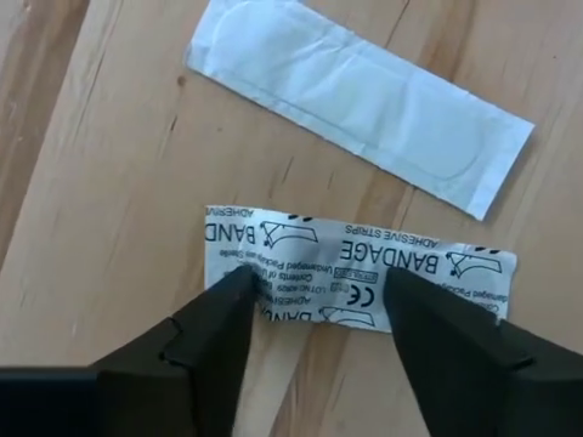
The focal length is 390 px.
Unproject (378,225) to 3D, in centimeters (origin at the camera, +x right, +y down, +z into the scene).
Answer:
(2.4, 0.2, 10.8)

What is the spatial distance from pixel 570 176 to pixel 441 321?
2.47 inches

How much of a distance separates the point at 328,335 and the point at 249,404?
3.4 cm

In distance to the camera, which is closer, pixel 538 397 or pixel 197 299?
pixel 538 397

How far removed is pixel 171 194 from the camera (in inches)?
4.37

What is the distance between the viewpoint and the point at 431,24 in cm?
10.3

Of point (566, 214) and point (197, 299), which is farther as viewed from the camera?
point (566, 214)

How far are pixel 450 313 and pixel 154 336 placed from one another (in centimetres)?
5.5

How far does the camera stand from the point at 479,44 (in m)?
0.103

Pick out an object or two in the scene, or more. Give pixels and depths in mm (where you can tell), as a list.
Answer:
- plain white sachet (361,102): 105 mm
- printed bandage sachet (428,270)

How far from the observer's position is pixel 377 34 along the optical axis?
0.104 m

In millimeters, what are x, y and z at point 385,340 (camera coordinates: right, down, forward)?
(27, 35, 114)

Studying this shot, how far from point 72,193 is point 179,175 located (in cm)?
3.2

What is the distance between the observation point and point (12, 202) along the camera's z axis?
0.113 metres

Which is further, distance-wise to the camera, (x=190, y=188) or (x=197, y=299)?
(x=190, y=188)

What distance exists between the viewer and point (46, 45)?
0.107 m

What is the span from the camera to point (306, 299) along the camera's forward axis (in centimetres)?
10.5

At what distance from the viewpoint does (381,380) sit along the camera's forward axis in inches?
4.55
